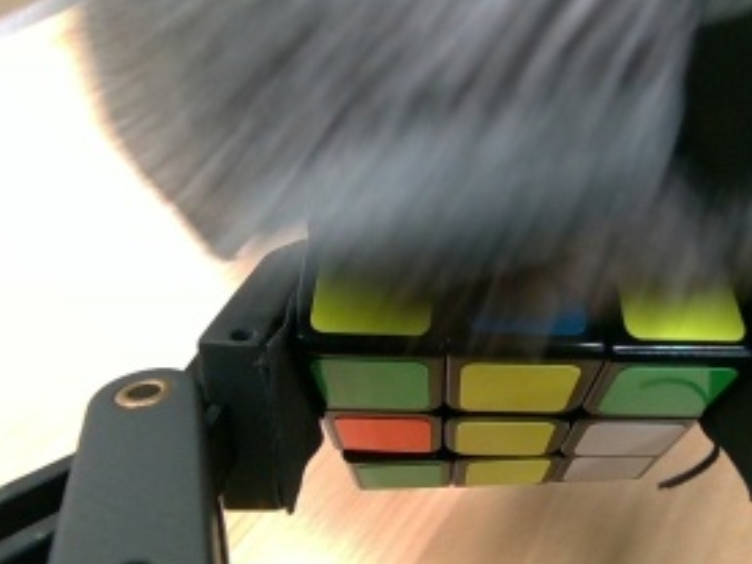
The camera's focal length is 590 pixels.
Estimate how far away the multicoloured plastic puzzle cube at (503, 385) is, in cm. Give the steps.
Physical size ~ 6.0 cm
Opposite edges: (308, 369), (707, 403)
Apparent size = sqrt((707 - 308)**2 + (403 - 369)**2) = 400 px
Depth = focal length * physical size / apparent size = 590 * 6.0 / 400 = 8.8 cm
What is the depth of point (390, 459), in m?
0.109
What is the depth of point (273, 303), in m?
0.083
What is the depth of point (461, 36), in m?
0.061
